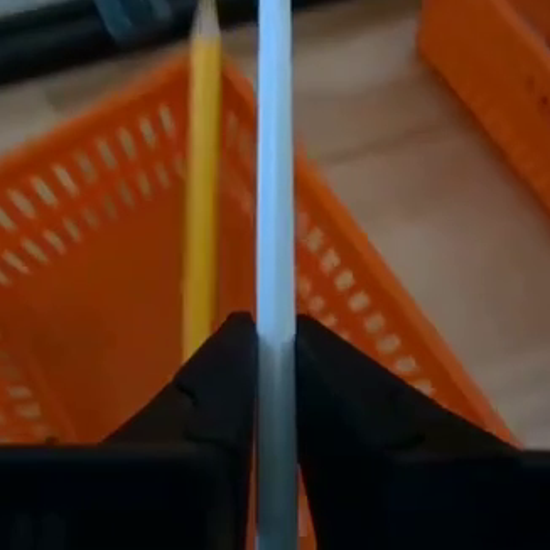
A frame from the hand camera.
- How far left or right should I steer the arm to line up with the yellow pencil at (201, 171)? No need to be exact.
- left by 2 cm
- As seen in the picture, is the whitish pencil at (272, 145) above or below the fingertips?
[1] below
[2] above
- 2
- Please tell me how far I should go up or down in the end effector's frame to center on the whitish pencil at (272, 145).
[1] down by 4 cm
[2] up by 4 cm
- 2
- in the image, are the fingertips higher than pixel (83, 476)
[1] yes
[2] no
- 1
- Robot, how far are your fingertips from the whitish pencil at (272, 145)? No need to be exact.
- 4 cm
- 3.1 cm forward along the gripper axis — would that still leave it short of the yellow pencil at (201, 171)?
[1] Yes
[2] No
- 1
